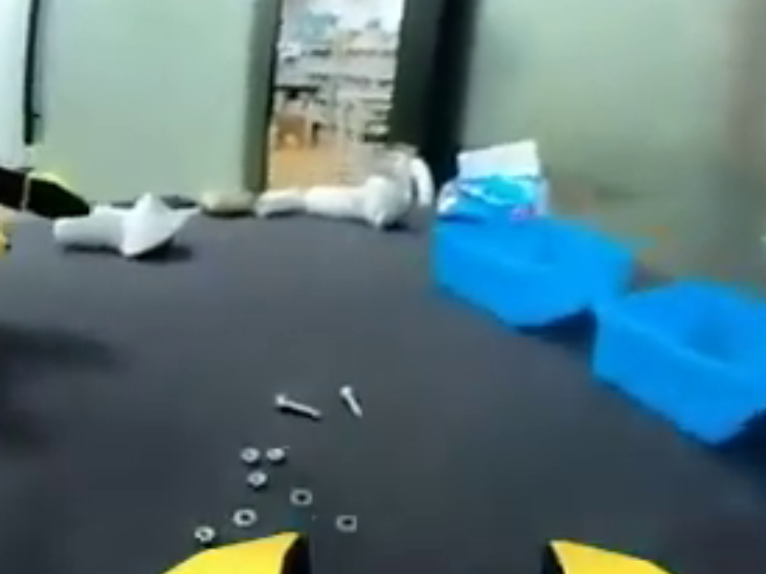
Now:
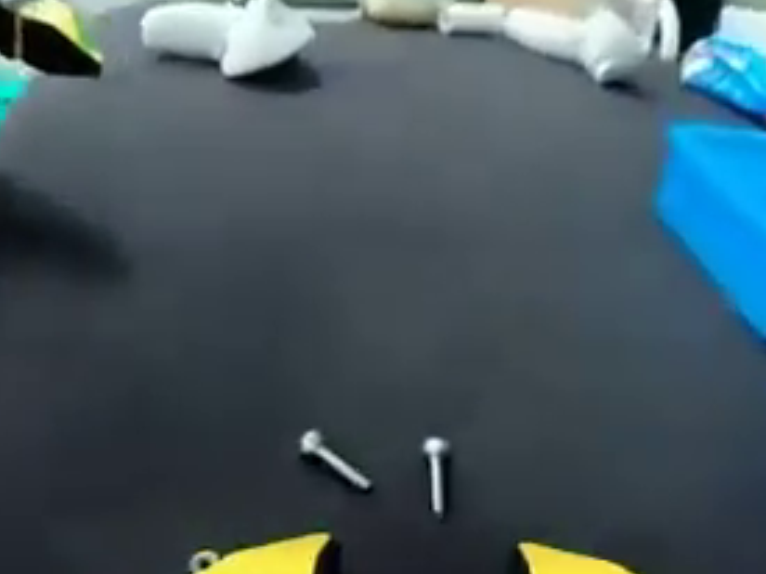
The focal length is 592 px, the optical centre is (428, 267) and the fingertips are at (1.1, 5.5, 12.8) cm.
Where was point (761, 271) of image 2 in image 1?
[507, 287]
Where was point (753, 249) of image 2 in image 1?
[507, 281]
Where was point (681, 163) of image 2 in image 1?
[442, 246]
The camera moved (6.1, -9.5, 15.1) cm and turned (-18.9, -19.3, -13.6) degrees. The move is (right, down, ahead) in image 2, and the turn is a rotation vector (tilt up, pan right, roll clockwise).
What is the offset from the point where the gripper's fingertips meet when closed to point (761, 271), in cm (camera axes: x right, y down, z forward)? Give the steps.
In image 1: (507, 287)
Lens distortion: noticeable, but triangulation still works here
With the camera's turn undone = (507, 287) rotated by (18.9, 19.3, 13.6) degrees = (754, 125)
Shift in y = 125 - 271 = -146 px
Pixels from centre = 125 - 267 = -142 px
Depth = (focal length * move down - pixels from centre * move ahead) / shift = (592 * (-9.5) - (-142) * 15.1) / (-146) = (-5624 - (-2144.2)) / (-146) = -3479.8 / (-146) = 23.8 cm
Right of the camera ≈ 15.1 cm
Down from the camera ≈ 0.2 cm
From the fingertips = (right, down, depth) - fingertips = (15.1, 0.2, 23.8) - (1.1, 5.5, 12.8) = (14.0, -5.3, 11.0) cm
Would the fingertips close on that exact spot? no
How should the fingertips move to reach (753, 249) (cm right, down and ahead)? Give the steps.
In image 1: (507, 281)
Lens distortion: noticeable, but triangulation still works here
With the camera's turn undone = (507, 281) rotated by (18.9, 19.3, 13.6) degrees = (756, 118)
Shift in y = 118 - 249 = -131 px
Pixels from centre = 118 - 267 = -149 px
Depth = (focal length * move down - pixels from centre * move ahead) / shift = (592 * (-9.5) - (-149) * 15.1) / (-131) = (-5624 - (-2249.9)) / (-131) = -3374.1 / (-131) = 25.8 cm
Right of the camera ≈ 15.9 cm
Down from the camera ≈ -0.9 cm
From the fingertips = (right, down, depth) - fingertips = (15.9, -0.9, 25.8) - (1.1, 5.5, 12.8) = (14.8, -6.4, 13.0) cm
Would the fingertips close on that exact spot? no
